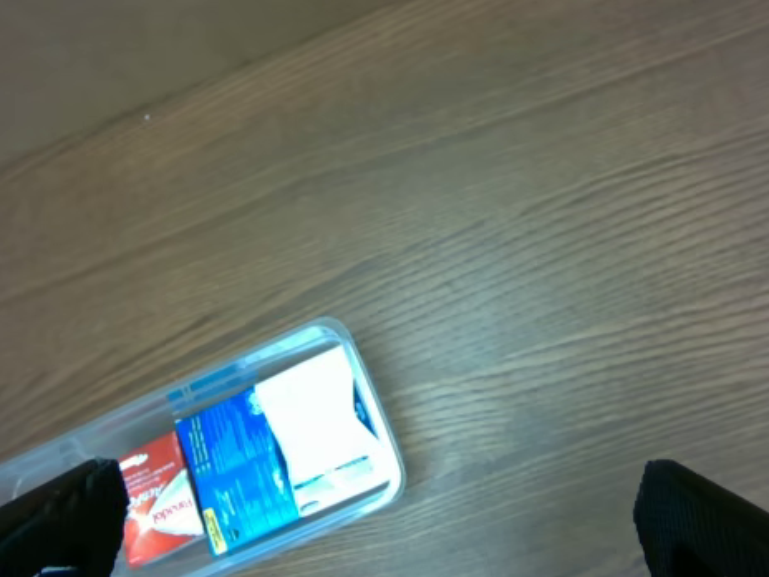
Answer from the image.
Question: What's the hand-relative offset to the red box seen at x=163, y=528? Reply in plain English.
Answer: Approximately 7 inches to the left, 11 inches down and 10 inches forward.

